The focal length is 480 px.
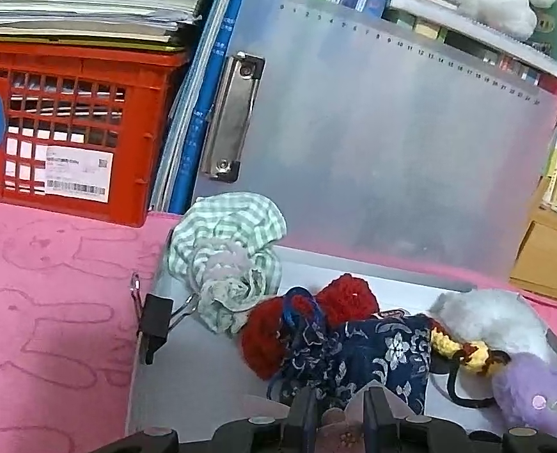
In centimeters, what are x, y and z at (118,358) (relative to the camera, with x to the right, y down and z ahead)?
(-9.0, 7.0, 24.7)

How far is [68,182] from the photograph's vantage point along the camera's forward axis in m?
0.378

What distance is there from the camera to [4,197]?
14.81 inches

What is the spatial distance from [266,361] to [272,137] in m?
0.197

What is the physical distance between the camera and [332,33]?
1.194 feet

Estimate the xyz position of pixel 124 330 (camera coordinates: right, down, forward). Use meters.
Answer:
(-0.093, 0.059, 0.269)

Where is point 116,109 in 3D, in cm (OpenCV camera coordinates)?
(-13.0, -9.5, 35.9)

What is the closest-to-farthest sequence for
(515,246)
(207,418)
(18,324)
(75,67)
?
1. (207,418)
2. (18,324)
3. (75,67)
4. (515,246)

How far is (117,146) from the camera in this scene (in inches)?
14.63

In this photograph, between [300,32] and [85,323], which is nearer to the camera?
[85,323]

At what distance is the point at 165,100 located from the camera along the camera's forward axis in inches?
14.46

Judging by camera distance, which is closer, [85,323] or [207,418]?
[207,418]

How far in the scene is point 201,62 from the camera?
369 millimetres

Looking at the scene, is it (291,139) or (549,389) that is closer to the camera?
(549,389)

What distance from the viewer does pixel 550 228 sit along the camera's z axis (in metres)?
0.470

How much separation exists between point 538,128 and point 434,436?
0.422 metres

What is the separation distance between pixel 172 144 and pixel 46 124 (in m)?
0.111

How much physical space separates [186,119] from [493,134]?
0.913 ft

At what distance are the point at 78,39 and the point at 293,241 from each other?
0.247 metres

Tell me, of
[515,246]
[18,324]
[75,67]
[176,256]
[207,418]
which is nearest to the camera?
[207,418]

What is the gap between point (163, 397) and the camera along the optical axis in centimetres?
22.2

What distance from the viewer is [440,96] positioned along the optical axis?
0.399 metres

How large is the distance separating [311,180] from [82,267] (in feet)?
0.657
